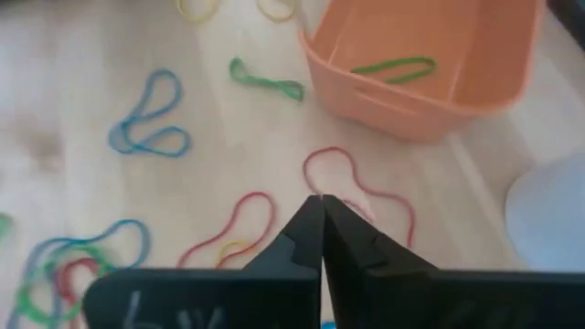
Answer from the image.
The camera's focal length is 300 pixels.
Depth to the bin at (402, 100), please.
Approx. 7.4 in.

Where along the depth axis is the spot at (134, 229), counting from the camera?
Approx. 9.3 in.

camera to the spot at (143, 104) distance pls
Approx. 10.8 in.

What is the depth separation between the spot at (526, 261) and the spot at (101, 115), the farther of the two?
Approx. 2.2 in.

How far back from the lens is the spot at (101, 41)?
Approx. 11.8 in.

